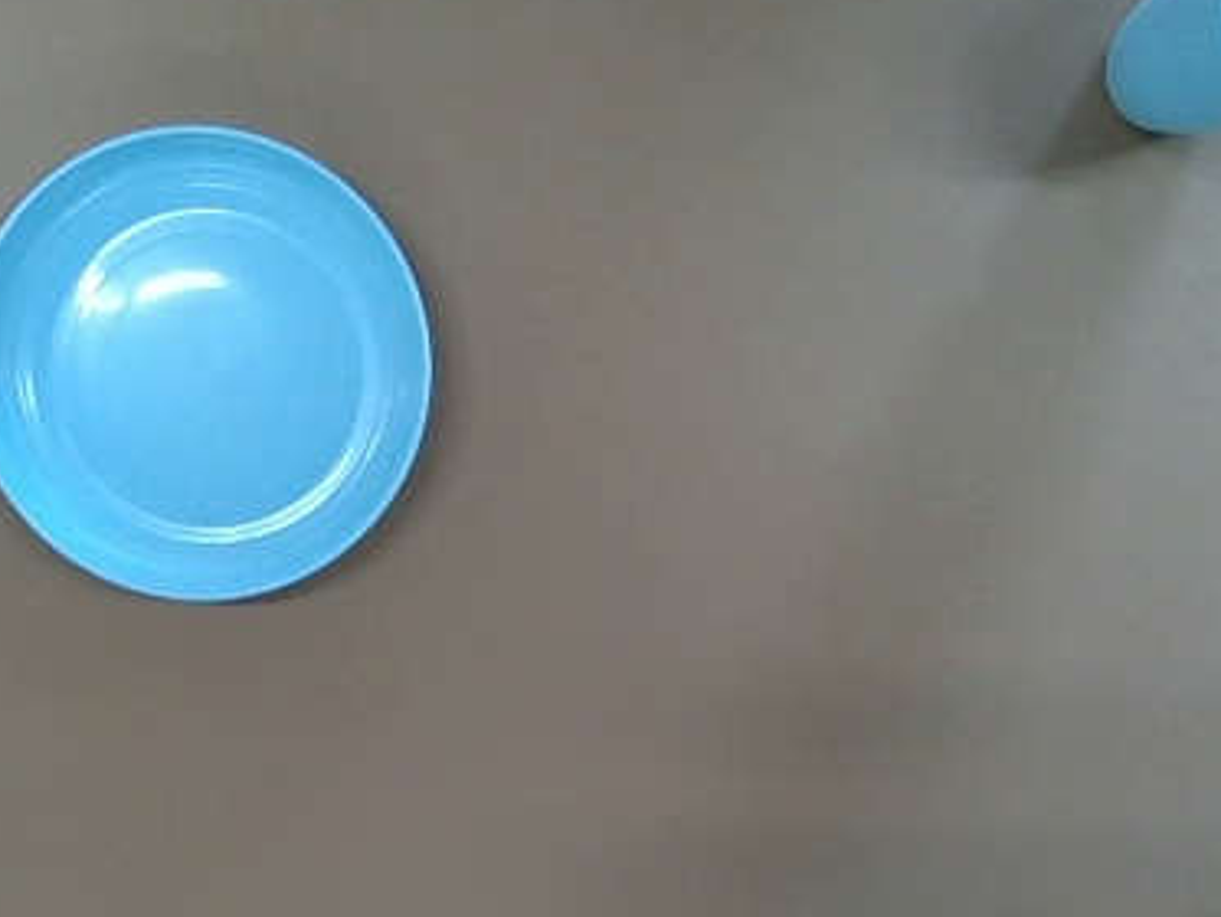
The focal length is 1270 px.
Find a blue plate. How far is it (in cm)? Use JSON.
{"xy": [198, 316], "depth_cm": 55.7}
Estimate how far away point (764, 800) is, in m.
0.590
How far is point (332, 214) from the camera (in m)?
0.544
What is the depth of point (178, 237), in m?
0.551
